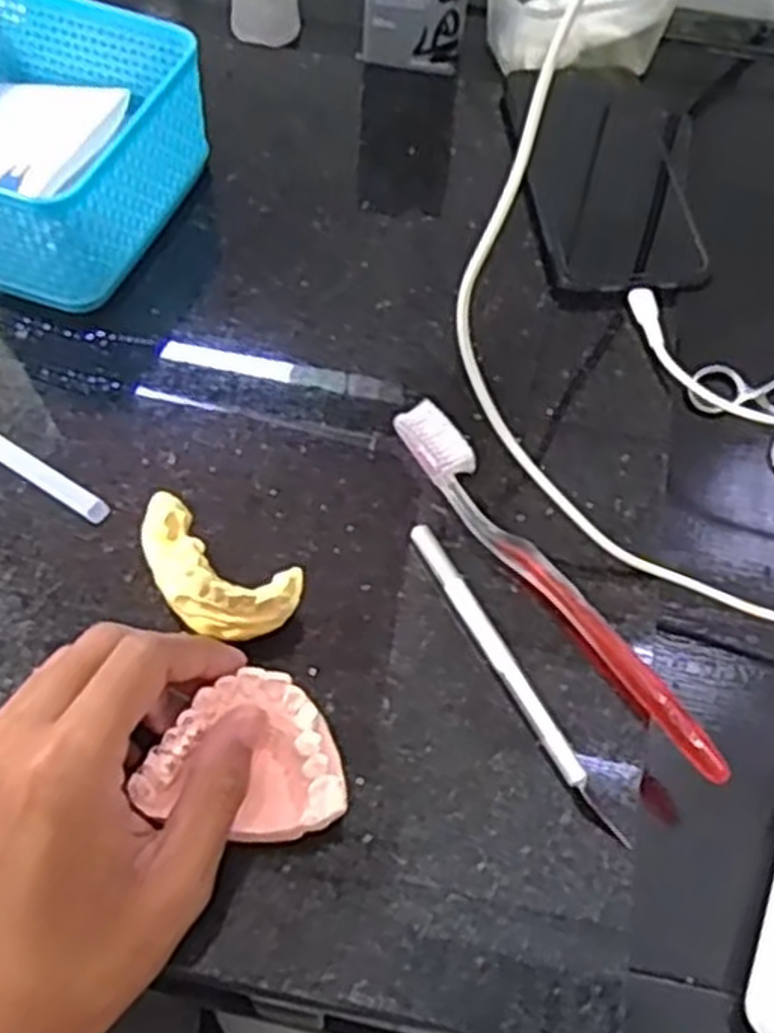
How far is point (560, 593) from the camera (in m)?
0.378
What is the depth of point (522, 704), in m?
0.363
